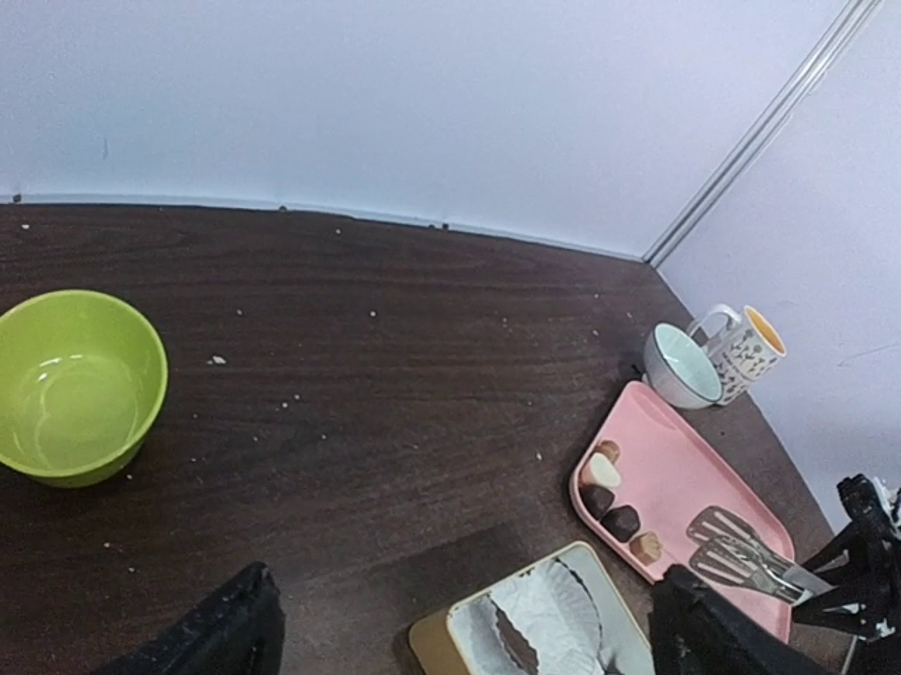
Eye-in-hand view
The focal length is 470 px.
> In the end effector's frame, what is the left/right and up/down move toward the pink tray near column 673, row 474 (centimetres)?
20.9 centimetres right, 20.8 centimetres down
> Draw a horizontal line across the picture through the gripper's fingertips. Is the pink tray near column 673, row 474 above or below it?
Above
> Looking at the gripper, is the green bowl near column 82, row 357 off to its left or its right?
Left
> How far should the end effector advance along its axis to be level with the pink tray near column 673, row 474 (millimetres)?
287 millimetres
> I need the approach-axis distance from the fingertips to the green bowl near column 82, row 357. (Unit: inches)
5.2 inches
